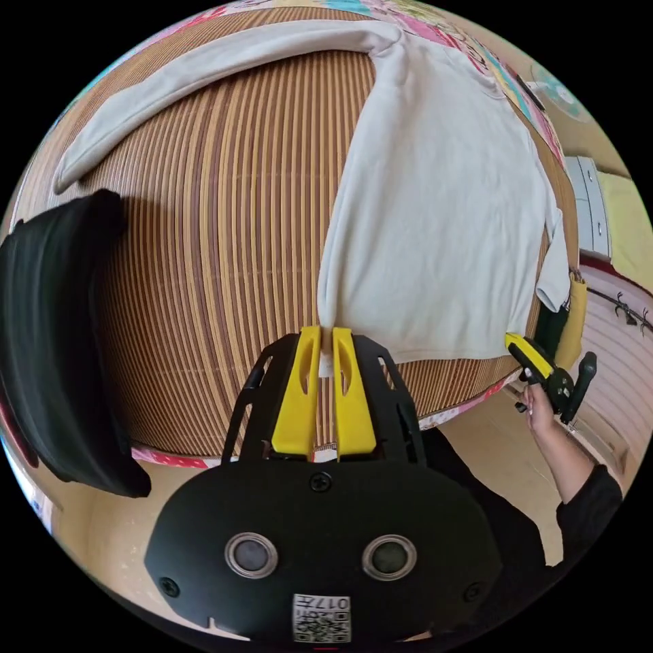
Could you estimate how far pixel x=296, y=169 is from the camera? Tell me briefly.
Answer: From the viewpoint of this photo, pixel x=296, y=169 is 130mm away.
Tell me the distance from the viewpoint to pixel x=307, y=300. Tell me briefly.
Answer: The range from the camera to pixel x=307, y=300 is 191mm.
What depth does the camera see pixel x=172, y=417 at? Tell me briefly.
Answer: The camera depth at pixel x=172, y=417 is 210mm.
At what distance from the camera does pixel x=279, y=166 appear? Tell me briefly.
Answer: The estimated depth of pixel x=279, y=166 from the camera is 125mm.
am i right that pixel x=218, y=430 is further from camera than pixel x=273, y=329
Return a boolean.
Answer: true
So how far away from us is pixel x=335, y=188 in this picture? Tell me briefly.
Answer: From the lens, pixel x=335, y=188 is about 146mm away.
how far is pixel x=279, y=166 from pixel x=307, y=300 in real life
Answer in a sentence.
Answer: In the real scene, pixel x=307, y=300 and pixel x=279, y=166 are separated by 131mm, point to point.
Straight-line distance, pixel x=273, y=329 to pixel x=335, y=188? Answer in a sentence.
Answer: The vector from pixel x=273, y=329 to pixel x=335, y=188 has a length of 152mm.
